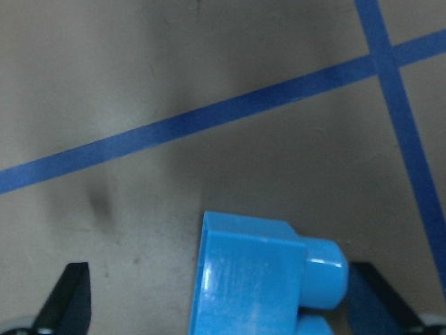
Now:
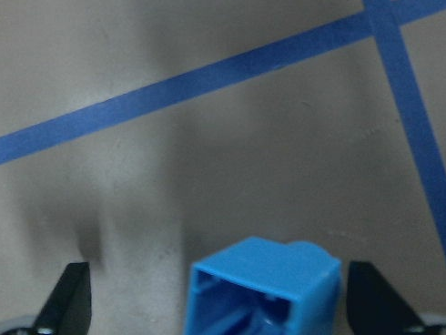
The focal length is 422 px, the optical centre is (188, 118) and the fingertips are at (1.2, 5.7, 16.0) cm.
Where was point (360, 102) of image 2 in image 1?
[365, 130]
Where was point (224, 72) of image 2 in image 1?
[251, 102]
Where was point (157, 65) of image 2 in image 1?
[192, 96]
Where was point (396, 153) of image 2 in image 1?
[394, 173]
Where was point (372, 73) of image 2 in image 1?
[375, 106]
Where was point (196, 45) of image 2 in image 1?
[227, 79]
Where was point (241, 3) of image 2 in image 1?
[267, 45]
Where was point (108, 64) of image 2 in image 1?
[151, 94]
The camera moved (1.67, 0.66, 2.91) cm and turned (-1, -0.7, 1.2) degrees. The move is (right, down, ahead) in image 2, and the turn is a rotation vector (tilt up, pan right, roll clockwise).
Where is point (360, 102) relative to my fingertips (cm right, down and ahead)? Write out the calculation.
Match in image 1: (365, 130)
Lens distortion: small
With the camera's turn undone = (365, 130) rotated by (1, 0.7, -1.2) degrees = (371, 119)
Shift in y = 119 - 102 = 17 px
Pixels from centre = 119 - 118 = 1 px
Depth = (focal length × move down - pixels from centre × move ahead) / shift = (422 × 0.66 - 1 × 2.91) / 17 = (278.52 - 2.91) / 17 = 275.61 / 17 = 16.2 cm
Right of the camera = (x - centre x) × depth / focal length = (360 - 188) × 16.2 / 422 = 6.6 cm
Down from the camera = (y - centre y) × depth / focal length = (102 - 118) × 16.2 / 422 = -0.6 cm
From the fingertips = (right, down, depth) - fingertips = (6.6, -0.6, 16.2) - (1.2, 5.7, 16.0) = (5.4, -6.3, 0.2) cm
Would the fingertips close on that exact spot? no
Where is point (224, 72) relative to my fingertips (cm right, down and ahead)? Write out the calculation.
Match in image 1: (251, 102)
Lens distortion: small
With the camera's turn undone = (251, 102) rotated by (1, 0.7, -1.2) degrees = (256, 93)
Shift in x = 256 - 224 = 32 px
Pixels from centre = 256 - 188 = 68 px
Depth = (focal length × move right - pixels from centre × move ahead) / shift = (422 × 1.67 - 68 × 2.91) / 32 = (704.74 - 197.88) / 32 = 506.86 / 32 = 15.8 cm
Right of the camera = (x - centre x) × depth / focal length = (224 - 188) × 15.8 / 422 = 1.3 cm
Down from the camera = (y - centre y) × depth / focal length = (72 - 118) × 15.8 / 422 = -1.7 cm
From the fingertips = (right, down, depth) - fingertips = (1.3, -1.7, 15.8) - (1.2, 5.7, 16.0) = (0.1, -7.4, -0.2) cm
Would the fingertips close on that exact spot? no
